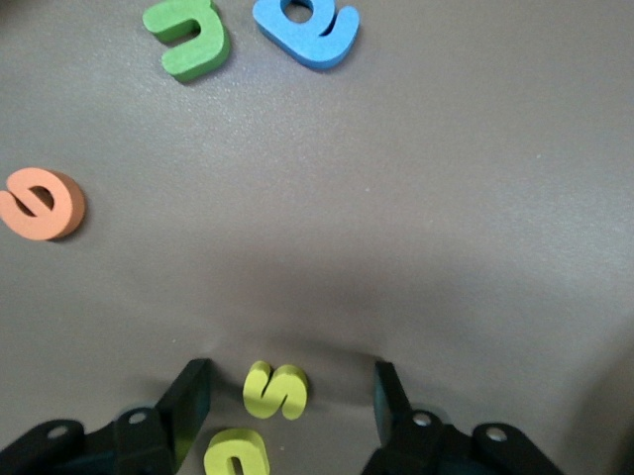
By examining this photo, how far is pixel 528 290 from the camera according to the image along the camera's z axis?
151 mm

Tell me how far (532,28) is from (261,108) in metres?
0.104

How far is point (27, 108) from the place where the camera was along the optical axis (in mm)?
138

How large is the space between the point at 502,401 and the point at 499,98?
120mm

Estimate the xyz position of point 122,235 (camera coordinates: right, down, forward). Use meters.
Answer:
(-0.075, -0.002, 0.144)

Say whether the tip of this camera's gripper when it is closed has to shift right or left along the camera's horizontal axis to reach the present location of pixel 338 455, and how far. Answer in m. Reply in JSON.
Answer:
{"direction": "right", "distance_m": 0.019}

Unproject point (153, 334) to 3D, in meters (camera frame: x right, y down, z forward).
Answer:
(-0.065, 0.038, 0.150)

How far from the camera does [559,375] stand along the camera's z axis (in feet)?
0.510

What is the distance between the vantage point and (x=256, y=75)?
13.9 cm

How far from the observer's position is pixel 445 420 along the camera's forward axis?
0.157 meters

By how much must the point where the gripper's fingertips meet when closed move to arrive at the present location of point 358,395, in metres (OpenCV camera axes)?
(0.026, 0.004, -0.009)

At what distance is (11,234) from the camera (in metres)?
0.143

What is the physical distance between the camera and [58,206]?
0.135 metres

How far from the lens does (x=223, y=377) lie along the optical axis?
15.2 centimetres

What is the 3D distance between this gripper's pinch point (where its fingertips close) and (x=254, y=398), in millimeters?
23

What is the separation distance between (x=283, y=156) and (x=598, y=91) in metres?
0.120

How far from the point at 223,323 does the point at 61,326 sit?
0.063 meters

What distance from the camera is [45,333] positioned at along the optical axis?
149mm

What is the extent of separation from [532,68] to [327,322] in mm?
123

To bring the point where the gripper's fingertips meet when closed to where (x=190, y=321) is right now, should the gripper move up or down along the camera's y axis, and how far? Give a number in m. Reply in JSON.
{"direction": "up", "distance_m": 0.028}

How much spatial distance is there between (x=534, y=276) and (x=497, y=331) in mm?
26

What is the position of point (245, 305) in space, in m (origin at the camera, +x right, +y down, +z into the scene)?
(-0.029, 0.026, 0.149)
